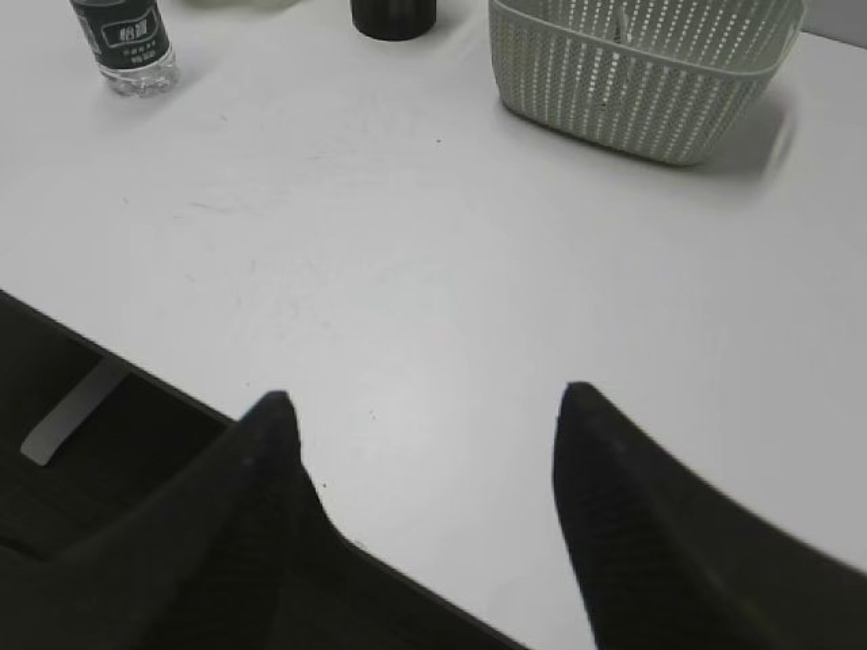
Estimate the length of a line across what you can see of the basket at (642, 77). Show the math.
True size ~ 18.6 cm
Edge pixels: (497, 82), (768, 82)
Size in pixels = 768 - 497 = 271 px
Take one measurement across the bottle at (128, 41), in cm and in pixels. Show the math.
True size ~ 5.4 cm
Edge pixels: (95, 54), (164, 29)
Size in pixels = sqrt((164 - 95)**2 + (54 - 29)**2) = 73 px
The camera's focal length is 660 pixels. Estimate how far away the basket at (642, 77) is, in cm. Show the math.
Distance from the camera = focal length * true size / size in pixels = 660 * 18.6 / 271 = 45.3 cm
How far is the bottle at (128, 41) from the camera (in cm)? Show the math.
Distance from the camera = focal length * true size / size in pixels = 660 * 5.4 / 73 = 48.8 cm
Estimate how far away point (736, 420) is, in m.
0.368
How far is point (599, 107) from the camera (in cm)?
47.2
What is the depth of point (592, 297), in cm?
41.9
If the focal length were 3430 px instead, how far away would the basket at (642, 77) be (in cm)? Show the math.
Distance from the camera = focal length * true size / size in pixels = 3430 * 18.6 / 271 = 235.4 cm
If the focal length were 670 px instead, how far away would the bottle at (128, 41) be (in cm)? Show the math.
Distance from the camera = focal length * true size / size in pixels = 670 * 5.4 / 73 = 49.6 cm
